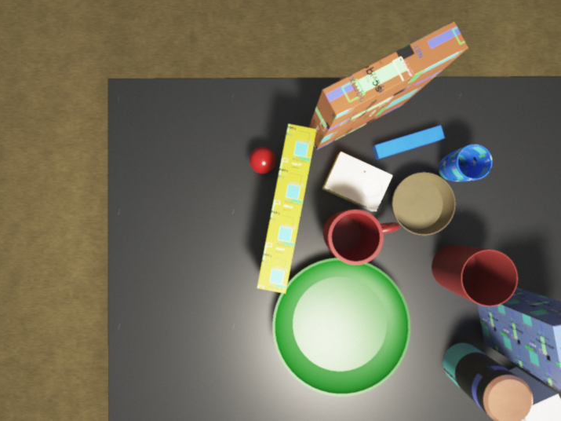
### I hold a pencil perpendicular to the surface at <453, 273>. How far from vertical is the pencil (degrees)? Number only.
89

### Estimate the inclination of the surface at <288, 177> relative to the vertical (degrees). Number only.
90

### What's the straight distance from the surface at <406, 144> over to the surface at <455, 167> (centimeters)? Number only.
9

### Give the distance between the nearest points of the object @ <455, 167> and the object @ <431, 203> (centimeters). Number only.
1

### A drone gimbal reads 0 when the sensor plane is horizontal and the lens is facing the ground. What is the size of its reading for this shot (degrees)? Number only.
0

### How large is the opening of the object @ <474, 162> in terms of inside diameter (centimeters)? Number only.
5

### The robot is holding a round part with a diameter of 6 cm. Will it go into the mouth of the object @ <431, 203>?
Yes

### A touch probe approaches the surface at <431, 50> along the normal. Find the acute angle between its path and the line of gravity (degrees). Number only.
0

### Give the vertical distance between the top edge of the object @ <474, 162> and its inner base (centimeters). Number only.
7

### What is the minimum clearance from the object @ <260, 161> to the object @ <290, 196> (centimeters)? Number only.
1

